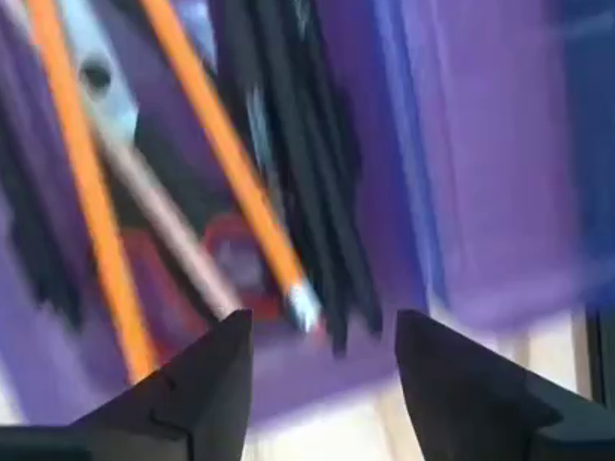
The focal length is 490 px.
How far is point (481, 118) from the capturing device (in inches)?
7.89

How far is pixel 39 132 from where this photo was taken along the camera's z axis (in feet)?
0.521

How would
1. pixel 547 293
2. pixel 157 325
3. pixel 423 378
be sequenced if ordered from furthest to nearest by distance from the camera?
pixel 547 293
pixel 157 325
pixel 423 378

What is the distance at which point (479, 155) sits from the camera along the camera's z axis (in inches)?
7.97

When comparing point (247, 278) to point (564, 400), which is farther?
point (247, 278)

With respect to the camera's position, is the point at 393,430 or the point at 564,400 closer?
the point at 564,400

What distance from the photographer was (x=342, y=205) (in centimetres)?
18.2

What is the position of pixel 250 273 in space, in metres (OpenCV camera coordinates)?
(-0.021, 0.016, 0.176)

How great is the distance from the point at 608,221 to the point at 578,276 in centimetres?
3.0

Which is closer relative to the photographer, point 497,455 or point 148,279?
point 497,455

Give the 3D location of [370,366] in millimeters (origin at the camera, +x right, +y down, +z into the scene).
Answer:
(23, 49, 176)

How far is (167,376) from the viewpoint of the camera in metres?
0.070

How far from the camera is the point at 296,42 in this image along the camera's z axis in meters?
0.167

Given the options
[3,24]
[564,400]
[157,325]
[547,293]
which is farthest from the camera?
[547,293]

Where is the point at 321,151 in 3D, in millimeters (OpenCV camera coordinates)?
(5, -28, 175)

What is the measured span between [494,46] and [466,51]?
13 mm

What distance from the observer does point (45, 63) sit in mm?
143

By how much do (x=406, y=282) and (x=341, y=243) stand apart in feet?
0.093

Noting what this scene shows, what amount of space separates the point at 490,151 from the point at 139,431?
0.606ft

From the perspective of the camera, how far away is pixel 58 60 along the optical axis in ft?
0.470

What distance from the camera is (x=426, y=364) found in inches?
3.53

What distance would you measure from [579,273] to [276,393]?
0.443ft

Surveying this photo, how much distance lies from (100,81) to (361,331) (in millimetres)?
129
